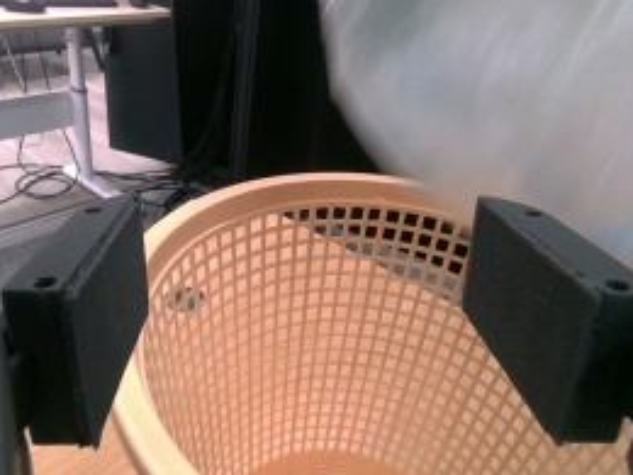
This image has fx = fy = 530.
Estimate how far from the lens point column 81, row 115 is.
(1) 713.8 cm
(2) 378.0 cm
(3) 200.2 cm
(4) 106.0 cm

(3)

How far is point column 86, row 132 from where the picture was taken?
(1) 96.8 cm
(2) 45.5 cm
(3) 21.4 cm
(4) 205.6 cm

(4)

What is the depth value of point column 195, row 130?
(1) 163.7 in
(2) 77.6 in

(2)

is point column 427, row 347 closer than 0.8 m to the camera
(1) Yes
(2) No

(1)

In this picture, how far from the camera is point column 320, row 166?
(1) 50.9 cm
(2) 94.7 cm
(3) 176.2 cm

(3)

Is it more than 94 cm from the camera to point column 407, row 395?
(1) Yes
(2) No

(2)

